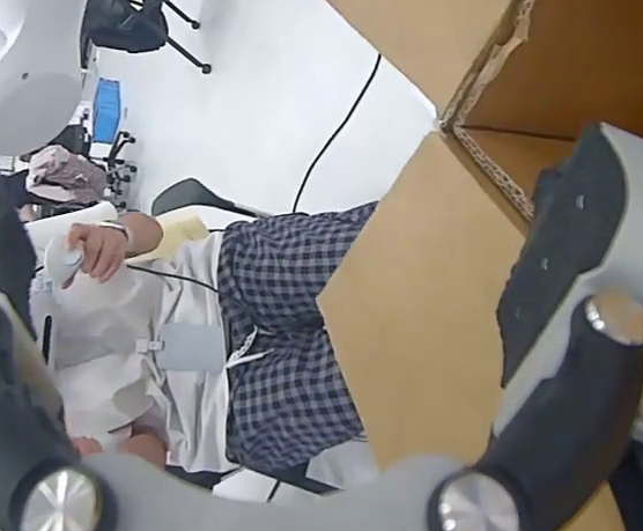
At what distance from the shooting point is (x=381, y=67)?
1504 mm

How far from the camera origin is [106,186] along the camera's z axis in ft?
12.455

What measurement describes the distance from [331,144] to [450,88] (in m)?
1.532

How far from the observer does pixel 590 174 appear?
92 millimetres

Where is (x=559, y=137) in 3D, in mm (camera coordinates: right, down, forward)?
(113, -60, 263)

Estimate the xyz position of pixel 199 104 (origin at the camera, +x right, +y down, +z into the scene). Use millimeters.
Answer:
(-664, -826, 2794)

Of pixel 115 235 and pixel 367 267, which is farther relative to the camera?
pixel 115 235

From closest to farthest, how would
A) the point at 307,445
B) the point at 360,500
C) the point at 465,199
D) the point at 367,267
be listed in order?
the point at 360,500
the point at 465,199
the point at 367,267
the point at 307,445

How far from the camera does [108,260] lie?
36.07 inches

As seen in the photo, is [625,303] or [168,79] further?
[168,79]

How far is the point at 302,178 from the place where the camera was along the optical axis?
188.3 cm

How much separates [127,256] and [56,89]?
2.076 ft

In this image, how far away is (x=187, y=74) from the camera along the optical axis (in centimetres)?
297.6

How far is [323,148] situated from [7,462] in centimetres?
174.4

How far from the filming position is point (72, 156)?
3611 mm

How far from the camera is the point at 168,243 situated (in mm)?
1016

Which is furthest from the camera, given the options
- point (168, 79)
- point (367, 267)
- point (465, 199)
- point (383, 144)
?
point (168, 79)

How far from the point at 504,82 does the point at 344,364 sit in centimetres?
15.4

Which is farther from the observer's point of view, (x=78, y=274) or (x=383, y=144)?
(x=383, y=144)

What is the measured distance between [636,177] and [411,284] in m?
0.169

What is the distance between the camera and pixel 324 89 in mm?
1775

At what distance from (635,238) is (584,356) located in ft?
0.062

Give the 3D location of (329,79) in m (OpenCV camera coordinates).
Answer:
(0.013, -0.601, 1.750)
